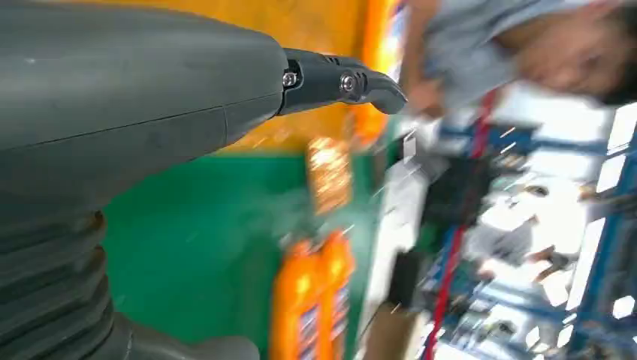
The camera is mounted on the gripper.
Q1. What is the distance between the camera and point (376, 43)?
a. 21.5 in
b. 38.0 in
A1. a

